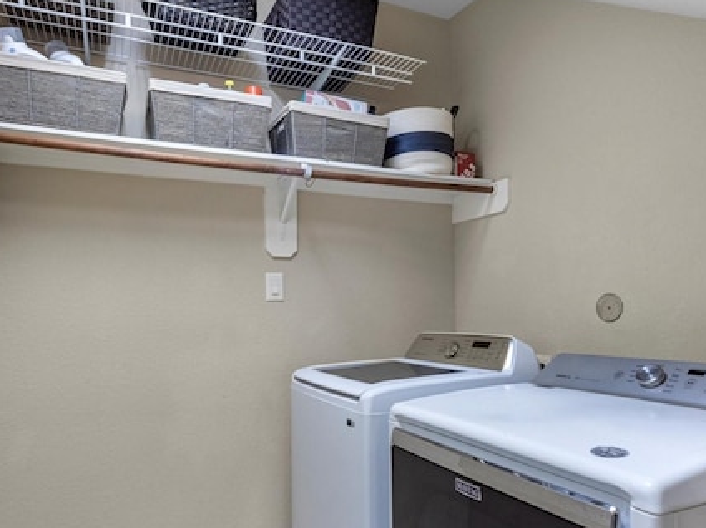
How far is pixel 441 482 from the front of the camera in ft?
3.52

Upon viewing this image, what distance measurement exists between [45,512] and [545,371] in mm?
1705

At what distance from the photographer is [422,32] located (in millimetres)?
2436

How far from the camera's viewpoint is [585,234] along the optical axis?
1.74 meters

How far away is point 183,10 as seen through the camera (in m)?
1.66

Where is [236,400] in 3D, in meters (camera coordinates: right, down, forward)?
(-0.46, 0.54, 1.91)

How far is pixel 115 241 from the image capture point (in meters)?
1.78

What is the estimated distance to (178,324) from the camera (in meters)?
1.84

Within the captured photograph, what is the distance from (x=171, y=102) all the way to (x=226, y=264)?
61 cm

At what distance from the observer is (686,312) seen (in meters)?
1.44

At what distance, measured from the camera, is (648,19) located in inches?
62.3

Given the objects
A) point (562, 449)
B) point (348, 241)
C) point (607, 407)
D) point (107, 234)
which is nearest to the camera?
point (562, 449)

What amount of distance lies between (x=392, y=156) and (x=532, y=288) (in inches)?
29.3

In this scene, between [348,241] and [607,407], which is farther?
[348,241]

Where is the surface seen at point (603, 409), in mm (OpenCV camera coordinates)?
(554, 326, 1119)

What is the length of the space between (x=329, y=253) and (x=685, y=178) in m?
1.23

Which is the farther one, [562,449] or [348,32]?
[348,32]

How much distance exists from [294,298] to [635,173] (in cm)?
125

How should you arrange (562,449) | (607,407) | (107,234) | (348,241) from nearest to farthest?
1. (562,449)
2. (607,407)
3. (107,234)
4. (348,241)

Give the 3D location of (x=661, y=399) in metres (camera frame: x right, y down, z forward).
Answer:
(0.71, 0.31, 1.17)

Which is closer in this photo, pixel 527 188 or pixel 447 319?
pixel 527 188

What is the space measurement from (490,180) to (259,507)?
163cm

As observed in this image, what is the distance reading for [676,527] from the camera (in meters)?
0.70
